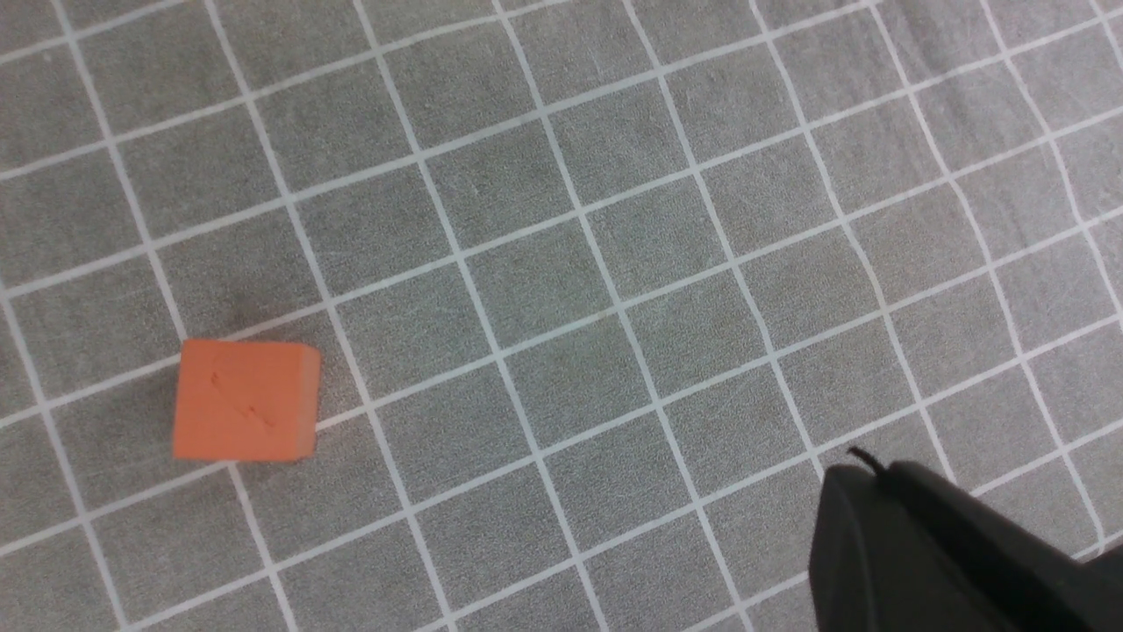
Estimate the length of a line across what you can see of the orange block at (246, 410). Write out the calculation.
True size ~ 3.5 cm
Edges: (245, 461), (249, 341)
Size in pixels = sqrt((249 - 245)**2 + (461 - 341)**2) = 120 px
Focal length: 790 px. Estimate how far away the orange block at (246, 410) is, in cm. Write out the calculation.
Depth = focal length * true size / size in pixels = 790 * 3.5 / 120 = 23.0 cm
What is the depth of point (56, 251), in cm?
26.3
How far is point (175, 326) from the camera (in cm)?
26.6
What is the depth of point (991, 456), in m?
0.307
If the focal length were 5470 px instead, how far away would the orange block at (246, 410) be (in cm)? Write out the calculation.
Depth = focal length * true size / size in pixels = 5470 * 3.5 / 120 = 159.5 cm
